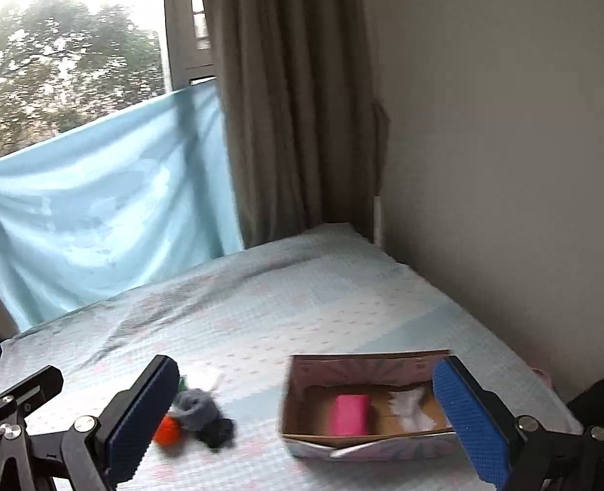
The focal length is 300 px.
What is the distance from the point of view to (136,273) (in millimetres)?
1054

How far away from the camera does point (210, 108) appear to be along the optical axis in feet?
3.090

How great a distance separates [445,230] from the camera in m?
0.844

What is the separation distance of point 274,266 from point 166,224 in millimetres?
477

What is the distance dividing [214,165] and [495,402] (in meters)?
1.077

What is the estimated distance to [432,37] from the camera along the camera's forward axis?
25.26 inches

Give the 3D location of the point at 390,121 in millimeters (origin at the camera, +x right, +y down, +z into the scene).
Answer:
(297, -427, 935)

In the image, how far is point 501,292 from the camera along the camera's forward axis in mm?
677

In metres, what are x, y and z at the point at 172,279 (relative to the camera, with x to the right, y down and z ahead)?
(-0.385, 0.096, 0.837)

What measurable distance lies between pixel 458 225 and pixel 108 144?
1.150m

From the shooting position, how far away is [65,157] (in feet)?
2.549

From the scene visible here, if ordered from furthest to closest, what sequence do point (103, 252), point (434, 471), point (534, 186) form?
point (103, 252), point (534, 186), point (434, 471)

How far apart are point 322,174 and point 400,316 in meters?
0.619

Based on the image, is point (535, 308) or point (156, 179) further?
point (156, 179)

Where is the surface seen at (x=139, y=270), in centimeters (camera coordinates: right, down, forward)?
(-63.3, 8.7, 105.5)

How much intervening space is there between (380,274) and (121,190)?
0.909 metres

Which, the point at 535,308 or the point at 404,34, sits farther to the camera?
the point at 404,34

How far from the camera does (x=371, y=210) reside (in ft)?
3.684

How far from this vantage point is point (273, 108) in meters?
0.893

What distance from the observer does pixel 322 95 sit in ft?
3.166

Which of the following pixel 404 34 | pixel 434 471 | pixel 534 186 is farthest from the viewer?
pixel 404 34

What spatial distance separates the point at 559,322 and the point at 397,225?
65.8 centimetres

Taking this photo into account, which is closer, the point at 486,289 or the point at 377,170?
the point at 486,289
